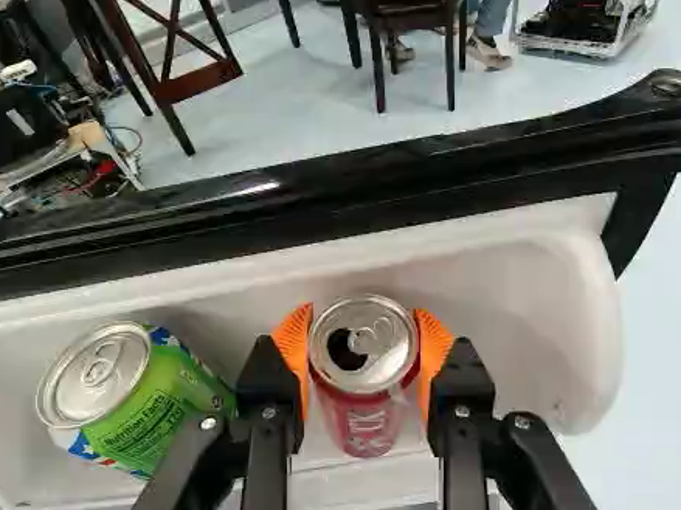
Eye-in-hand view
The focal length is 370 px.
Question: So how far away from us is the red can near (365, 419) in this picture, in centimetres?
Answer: 18.3

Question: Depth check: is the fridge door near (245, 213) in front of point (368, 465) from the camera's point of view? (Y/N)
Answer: Y

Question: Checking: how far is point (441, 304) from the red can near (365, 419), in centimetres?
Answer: 7.0

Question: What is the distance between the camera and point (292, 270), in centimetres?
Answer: 17.7

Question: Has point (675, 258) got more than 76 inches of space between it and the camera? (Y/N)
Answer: N

